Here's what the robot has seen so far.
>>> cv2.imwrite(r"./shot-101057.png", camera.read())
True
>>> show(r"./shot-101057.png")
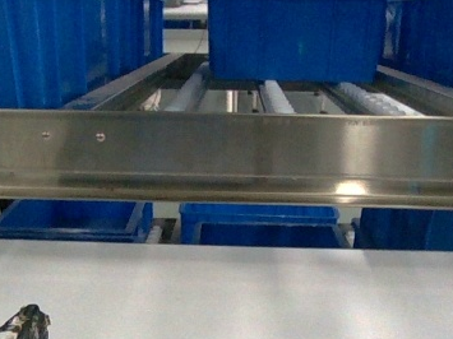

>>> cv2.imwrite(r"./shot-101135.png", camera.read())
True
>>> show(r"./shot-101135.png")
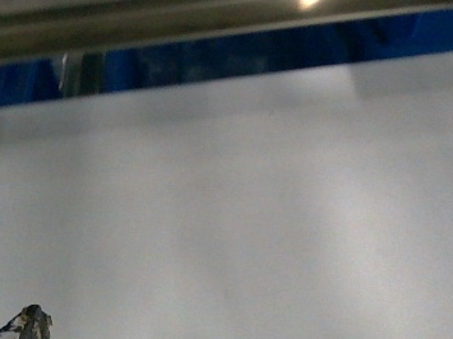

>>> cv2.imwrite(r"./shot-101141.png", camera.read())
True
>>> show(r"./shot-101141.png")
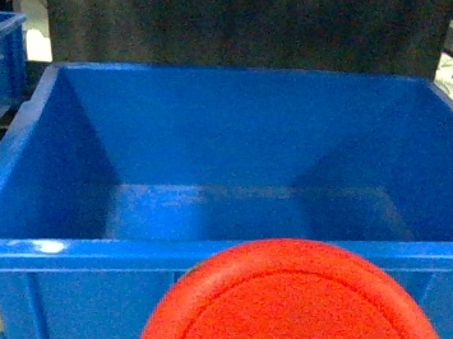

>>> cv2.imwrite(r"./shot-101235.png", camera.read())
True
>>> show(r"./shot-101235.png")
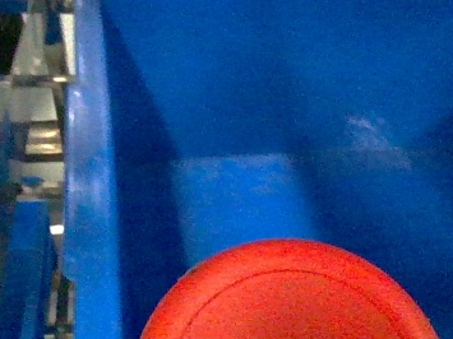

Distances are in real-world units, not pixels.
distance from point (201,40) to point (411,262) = 255 mm
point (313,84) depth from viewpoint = 457 mm
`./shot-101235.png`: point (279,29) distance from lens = 411 mm
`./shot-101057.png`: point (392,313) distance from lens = 517 mm
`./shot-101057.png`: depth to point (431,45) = 955 mm
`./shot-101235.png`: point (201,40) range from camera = 404 mm
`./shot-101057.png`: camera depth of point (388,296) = 543 mm
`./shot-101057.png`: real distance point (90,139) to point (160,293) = 177 mm
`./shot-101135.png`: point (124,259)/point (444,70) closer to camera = Point (124,259)
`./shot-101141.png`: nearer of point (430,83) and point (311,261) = Point (311,261)
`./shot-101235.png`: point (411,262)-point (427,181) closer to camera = Point (411,262)
